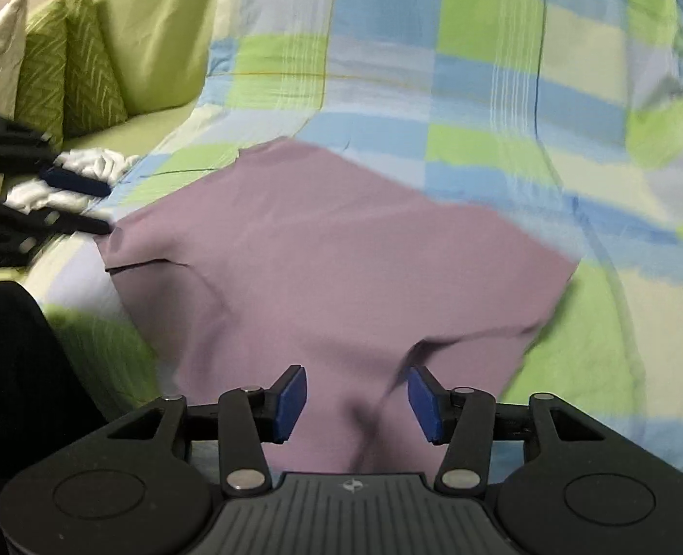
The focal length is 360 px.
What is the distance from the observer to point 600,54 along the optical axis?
440 millimetres

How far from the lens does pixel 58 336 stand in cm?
25.7

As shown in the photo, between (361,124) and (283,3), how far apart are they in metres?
0.282

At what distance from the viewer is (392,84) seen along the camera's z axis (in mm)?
557

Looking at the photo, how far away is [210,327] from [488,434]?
0.219 meters

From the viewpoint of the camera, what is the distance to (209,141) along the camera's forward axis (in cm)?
49.2

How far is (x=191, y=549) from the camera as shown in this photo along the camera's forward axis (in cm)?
4.0

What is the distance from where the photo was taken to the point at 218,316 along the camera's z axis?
0.829ft

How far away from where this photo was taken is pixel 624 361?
214 mm

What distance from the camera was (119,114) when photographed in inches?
26.41

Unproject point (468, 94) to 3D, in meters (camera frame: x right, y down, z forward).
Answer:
(0.214, -0.315, 0.543)

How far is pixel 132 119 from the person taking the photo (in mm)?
697

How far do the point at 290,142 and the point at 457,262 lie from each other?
0.266 metres

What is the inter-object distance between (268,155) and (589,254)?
356mm

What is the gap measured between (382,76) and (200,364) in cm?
53.7

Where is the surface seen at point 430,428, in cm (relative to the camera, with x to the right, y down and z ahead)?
(2.4, 4.1, 9.2)

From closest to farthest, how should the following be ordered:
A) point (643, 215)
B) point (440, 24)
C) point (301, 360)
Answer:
1. point (301, 360)
2. point (643, 215)
3. point (440, 24)

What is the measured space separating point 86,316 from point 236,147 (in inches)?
11.87

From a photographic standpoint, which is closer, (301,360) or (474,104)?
(301,360)

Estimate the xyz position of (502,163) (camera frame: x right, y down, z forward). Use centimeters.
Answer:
(20.6, -14.9, 42.5)

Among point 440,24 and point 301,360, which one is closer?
point 301,360

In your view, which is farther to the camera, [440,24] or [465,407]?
[440,24]

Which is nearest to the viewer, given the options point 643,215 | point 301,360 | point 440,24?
point 301,360
